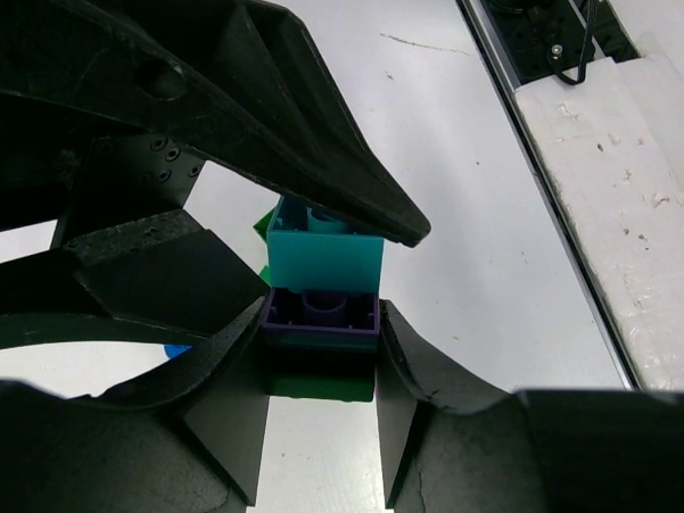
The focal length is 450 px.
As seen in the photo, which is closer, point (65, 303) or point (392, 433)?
point (392, 433)

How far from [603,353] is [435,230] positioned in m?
0.168

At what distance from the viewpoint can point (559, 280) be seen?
14.58 inches

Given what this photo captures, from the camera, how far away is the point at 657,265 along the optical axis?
35.1 centimetres

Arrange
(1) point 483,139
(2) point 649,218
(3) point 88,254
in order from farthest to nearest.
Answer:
(1) point 483,139 → (2) point 649,218 → (3) point 88,254

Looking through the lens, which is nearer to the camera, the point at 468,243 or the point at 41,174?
the point at 41,174

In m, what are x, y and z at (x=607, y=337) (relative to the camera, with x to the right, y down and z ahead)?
(0.211, 0.064, 0.351)

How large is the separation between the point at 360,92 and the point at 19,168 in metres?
0.400

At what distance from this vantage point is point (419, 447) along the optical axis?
0.061 metres

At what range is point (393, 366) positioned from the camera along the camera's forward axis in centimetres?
9.2

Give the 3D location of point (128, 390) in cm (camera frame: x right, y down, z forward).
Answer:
(-3.5, 2.2, 7.3)

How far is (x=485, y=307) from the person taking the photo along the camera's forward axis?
1.242 ft

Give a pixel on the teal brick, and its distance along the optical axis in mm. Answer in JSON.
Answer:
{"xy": [323, 254], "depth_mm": 122}

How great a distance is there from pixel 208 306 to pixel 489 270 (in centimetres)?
29.3

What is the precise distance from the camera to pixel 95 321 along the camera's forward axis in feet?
0.418

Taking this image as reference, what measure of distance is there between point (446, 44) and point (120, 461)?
0.492m

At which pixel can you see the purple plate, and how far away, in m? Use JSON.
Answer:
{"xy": [322, 312], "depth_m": 0.124}

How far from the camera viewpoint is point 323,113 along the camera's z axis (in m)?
0.126

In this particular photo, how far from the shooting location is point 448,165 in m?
0.421
